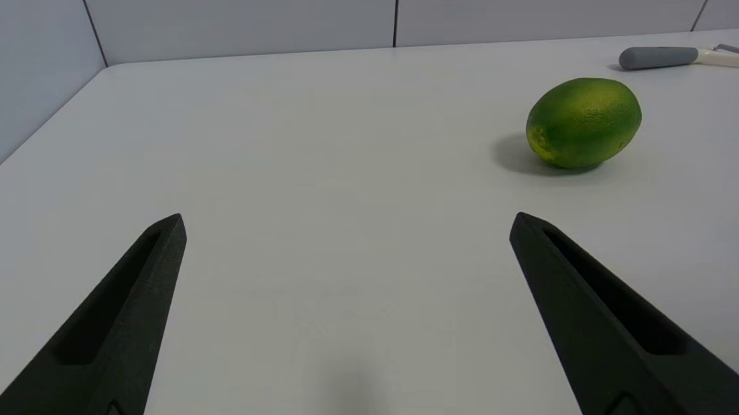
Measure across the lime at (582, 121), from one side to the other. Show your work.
Real span ~ 6.3 cm
Opposite edges: (563, 83), (602, 161)
Apparent span = sqrt((602 - 563)**2 + (161 - 83)**2) = 87 px
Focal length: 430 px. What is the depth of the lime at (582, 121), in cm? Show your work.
Distance from the camera = focal length * real span / apparent span = 430 * 6.3 / 87 = 31.1 cm
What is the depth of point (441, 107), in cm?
43.8
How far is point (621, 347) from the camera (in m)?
0.077
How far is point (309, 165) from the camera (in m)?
0.363
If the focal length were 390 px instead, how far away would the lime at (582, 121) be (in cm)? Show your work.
Distance from the camera = focal length * real span / apparent span = 390 * 6.3 / 87 = 28.2 cm
